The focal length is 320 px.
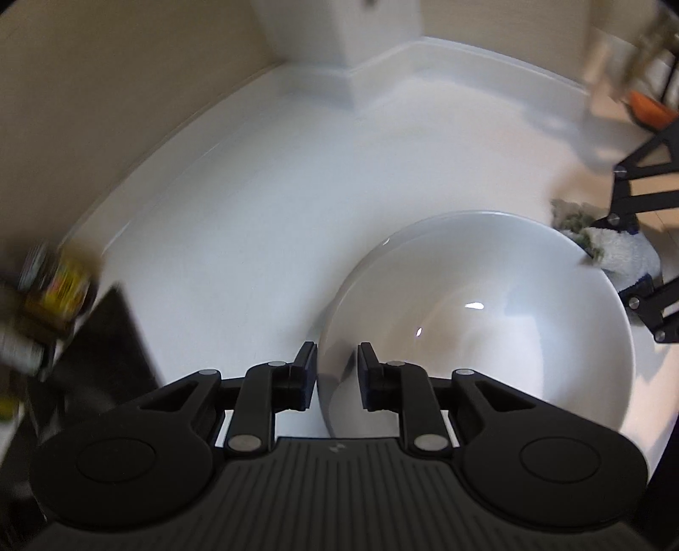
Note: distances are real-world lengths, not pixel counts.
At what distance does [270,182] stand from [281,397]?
364 millimetres

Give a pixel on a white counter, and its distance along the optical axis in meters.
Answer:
(255,212), 0.391 meters

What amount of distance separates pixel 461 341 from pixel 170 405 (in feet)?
0.582

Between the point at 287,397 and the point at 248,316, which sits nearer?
the point at 287,397

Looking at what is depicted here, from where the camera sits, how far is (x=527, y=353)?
0.602ft

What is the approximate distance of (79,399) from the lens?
30.7 cm

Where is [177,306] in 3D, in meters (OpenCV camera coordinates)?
(-0.190, 0.029, 0.346)

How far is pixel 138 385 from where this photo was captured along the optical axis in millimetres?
301

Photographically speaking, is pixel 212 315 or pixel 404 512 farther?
pixel 212 315

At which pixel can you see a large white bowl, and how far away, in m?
[488,305], 0.197 m

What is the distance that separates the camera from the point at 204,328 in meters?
0.322

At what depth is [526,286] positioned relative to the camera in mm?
185

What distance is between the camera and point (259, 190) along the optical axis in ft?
1.346

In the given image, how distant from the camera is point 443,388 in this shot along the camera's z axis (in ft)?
0.299

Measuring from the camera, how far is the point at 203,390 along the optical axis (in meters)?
0.083

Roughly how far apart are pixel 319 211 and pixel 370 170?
88 millimetres

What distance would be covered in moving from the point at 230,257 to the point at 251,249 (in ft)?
0.094

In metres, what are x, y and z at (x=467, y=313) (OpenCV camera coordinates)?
(0.088, 0.021, 0.200)
